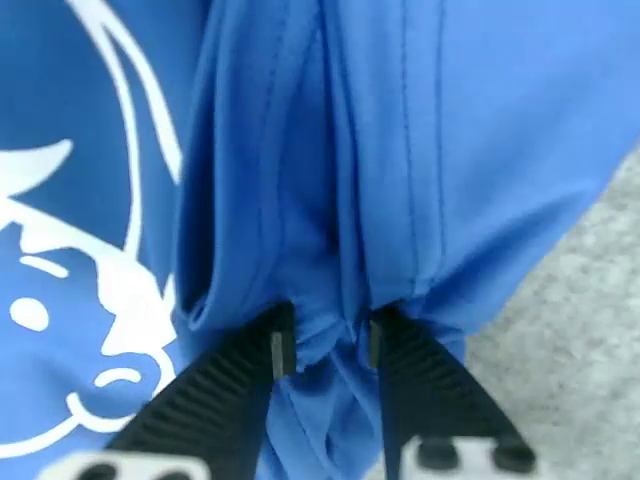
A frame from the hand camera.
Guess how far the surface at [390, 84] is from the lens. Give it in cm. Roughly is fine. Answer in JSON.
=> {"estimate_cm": 10}
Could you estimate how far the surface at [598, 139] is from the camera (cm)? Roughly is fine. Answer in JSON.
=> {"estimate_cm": 11}
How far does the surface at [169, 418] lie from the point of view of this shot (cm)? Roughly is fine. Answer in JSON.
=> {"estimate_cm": 9}
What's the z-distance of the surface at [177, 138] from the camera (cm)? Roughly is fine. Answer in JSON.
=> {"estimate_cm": 10}
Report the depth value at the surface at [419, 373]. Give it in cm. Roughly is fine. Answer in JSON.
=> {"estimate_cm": 10}
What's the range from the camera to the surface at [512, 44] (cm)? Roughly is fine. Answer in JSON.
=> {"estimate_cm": 10}
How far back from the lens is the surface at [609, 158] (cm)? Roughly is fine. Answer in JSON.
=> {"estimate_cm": 11}
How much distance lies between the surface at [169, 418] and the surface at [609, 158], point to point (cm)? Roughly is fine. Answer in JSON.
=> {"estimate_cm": 11}
